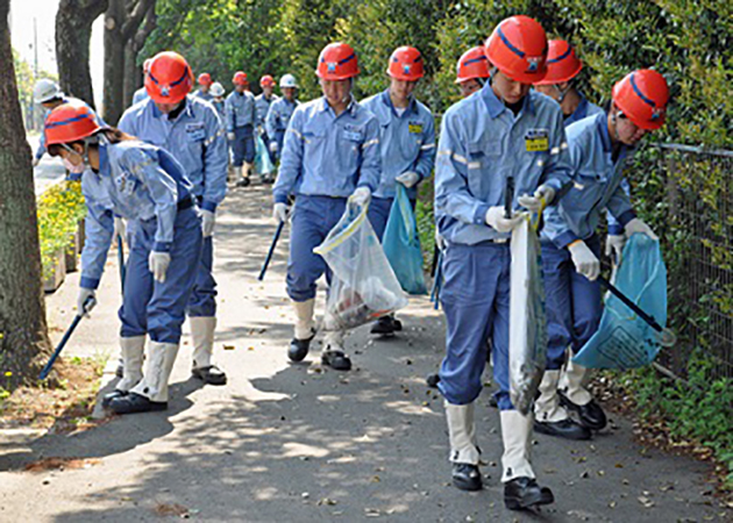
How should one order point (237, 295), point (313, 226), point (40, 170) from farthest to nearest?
point (40, 170), point (237, 295), point (313, 226)

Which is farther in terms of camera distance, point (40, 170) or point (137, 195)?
point (40, 170)

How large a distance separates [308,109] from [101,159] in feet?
7.36

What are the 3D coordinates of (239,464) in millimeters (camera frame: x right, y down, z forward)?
(-673, 1073, 6672)

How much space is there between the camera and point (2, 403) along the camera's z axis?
312 inches

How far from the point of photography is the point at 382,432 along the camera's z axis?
7.32m

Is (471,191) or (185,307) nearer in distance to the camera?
(471,191)

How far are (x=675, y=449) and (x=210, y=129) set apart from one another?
12.2 feet

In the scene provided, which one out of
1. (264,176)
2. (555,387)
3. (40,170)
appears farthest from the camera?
(40,170)

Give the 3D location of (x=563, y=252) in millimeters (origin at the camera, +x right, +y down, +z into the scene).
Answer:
(1100, -49, 7043)

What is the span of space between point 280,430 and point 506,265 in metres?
2.09

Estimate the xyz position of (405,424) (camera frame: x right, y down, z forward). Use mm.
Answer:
(232, 972, 7508)

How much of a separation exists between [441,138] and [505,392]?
1231mm

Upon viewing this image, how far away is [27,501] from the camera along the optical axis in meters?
6.02

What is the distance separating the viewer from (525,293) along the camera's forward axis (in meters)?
5.66

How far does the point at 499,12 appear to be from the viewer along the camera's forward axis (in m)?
11.4

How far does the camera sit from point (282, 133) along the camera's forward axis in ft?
74.1

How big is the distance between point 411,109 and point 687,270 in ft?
10.5

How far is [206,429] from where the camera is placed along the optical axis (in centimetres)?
739

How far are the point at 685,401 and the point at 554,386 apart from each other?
745 mm

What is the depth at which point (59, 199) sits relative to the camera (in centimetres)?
1706

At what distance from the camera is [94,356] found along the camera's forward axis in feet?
30.6

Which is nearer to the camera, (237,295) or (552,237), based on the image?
(552,237)
